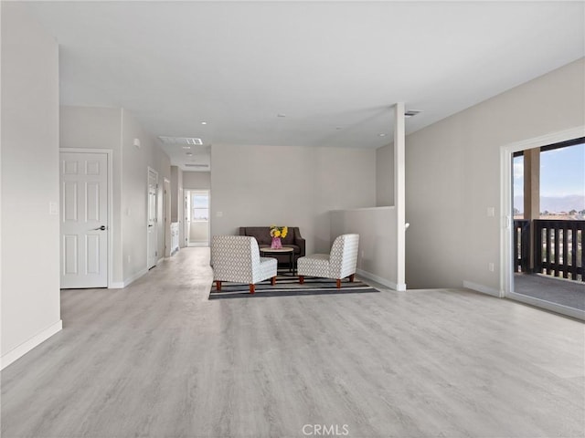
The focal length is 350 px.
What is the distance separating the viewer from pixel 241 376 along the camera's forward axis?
2.25 m

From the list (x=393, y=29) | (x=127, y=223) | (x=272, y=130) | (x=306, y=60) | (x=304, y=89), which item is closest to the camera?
(x=393, y=29)

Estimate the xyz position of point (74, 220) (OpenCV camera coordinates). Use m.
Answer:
(-3.06, 0.02, 4.88)

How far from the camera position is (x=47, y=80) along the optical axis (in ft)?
9.70

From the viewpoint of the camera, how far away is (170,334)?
3.06m

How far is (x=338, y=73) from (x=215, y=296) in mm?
3117

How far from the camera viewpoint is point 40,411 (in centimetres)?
183

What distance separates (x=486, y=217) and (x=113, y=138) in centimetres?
533

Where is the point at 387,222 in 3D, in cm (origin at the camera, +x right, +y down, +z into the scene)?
(140, 5, 516)

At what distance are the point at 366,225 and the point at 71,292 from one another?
4526 mm

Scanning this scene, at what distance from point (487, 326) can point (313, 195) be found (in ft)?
17.0

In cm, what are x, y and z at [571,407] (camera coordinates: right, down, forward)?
(151, 102, 188)

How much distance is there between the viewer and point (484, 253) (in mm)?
4766

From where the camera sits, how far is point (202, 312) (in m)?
3.79

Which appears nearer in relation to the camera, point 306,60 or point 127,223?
point 306,60

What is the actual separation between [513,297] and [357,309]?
208 cm

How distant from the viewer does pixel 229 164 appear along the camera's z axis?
25.3ft

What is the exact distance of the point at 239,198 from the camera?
7.75m

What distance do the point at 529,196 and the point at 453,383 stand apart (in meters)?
3.24

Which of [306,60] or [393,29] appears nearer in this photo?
[393,29]

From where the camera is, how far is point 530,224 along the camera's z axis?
451 centimetres

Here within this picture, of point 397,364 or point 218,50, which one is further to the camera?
point 218,50

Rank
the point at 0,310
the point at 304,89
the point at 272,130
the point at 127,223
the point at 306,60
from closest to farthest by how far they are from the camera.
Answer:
the point at 0,310 < the point at 306,60 < the point at 304,89 < the point at 127,223 < the point at 272,130
